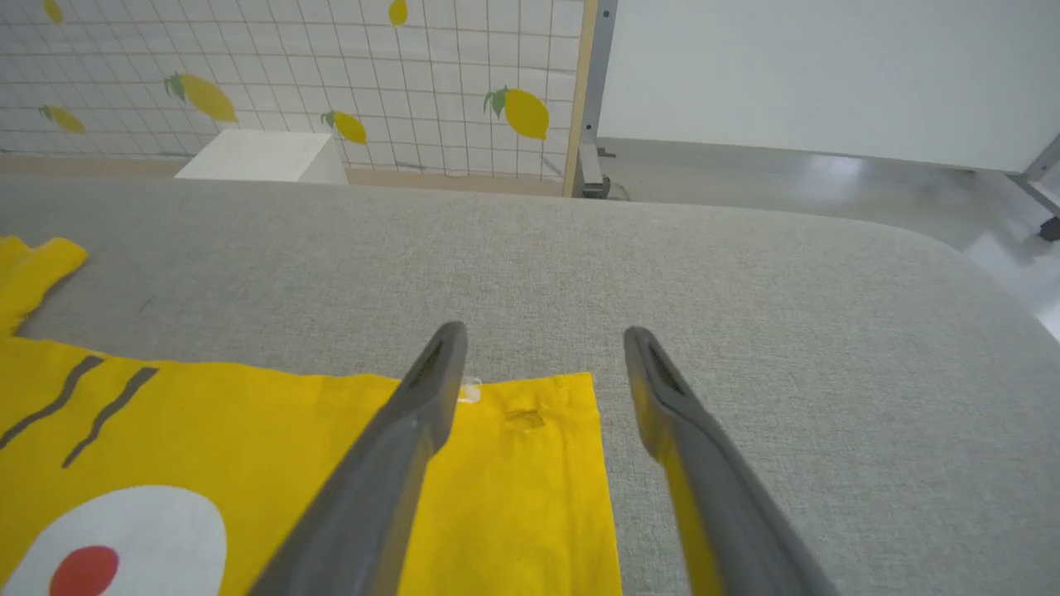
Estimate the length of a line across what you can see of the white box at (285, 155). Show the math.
Real span ≈ 25.1 cm
Edge pixels: (199, 152), (339, 157)
Apparent span = √((339 − 199)² + (157 − 152)²) = 140 px
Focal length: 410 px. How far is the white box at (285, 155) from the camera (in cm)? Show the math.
Depth = focal length × real span / apparent span = 410 × 25.1 / 140 = 73.5 cm
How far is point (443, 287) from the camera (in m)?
0.241
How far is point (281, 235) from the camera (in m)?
0.268
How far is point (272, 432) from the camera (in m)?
0.173
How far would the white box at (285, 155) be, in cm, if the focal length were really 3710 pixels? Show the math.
Depth = focal length × real span / apparent span = 3710 × 25.1 / 140 = 665.1 cm
